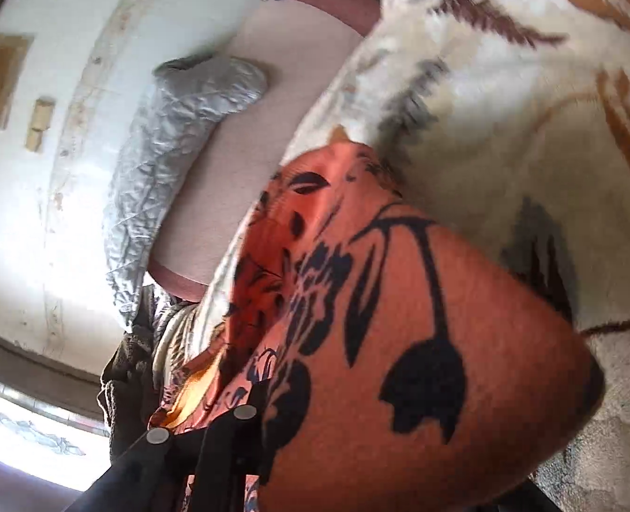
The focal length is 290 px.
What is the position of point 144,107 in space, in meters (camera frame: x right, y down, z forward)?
(-0.354, -0.323, 0.471)

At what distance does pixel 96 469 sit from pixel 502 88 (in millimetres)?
1490

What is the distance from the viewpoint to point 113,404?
0.538m

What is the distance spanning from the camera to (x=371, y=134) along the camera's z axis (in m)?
0.251

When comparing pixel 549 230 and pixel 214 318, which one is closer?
pixel 549 230

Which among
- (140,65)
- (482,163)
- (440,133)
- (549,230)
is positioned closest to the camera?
(549,230)

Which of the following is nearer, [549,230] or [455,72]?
[549,230]

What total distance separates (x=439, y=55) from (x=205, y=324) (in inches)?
20.51

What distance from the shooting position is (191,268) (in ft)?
1.947

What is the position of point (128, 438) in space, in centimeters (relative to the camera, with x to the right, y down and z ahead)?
(-47.5, 45.2, 50.7)

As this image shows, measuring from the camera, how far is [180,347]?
1.887ft

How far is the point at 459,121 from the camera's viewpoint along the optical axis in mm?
159

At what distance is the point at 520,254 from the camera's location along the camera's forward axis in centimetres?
10.9

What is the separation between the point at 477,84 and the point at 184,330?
675 millimetres

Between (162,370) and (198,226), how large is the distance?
383 mm

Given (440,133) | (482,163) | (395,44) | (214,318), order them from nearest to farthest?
(482,163) → (440,133) → (395,44) → (214,318)

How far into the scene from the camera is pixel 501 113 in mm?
124

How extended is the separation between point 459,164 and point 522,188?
0.049 metres

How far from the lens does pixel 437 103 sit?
181 millimetres

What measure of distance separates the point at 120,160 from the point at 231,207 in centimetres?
33.7

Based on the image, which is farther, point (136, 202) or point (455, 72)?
point (136, 202)

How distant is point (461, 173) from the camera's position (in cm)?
15.2

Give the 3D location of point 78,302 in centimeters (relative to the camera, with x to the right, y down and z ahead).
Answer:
(-96.6, 16.6, 87.3)
